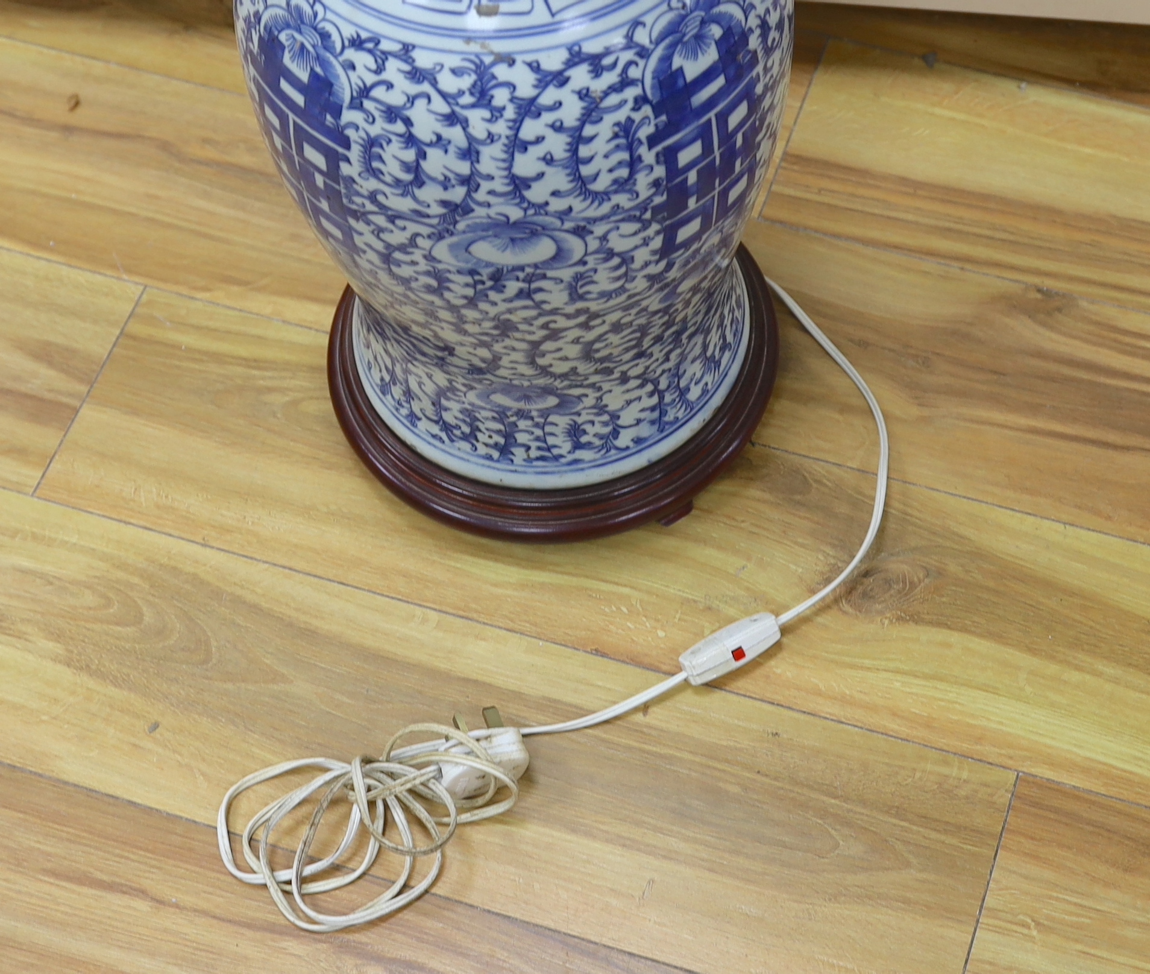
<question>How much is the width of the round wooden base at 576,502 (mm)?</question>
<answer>223 mm</answer>
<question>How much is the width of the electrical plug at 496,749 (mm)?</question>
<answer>51 mm</answer>
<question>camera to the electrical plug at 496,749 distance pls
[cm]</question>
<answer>102.9 cm</answer>
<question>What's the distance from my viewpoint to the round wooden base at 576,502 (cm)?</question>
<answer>107.8 cm</answer>
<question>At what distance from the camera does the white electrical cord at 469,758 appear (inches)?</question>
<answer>40.0 in</answer>
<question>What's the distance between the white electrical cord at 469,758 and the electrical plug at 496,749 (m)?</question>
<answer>0.018 m</answer>
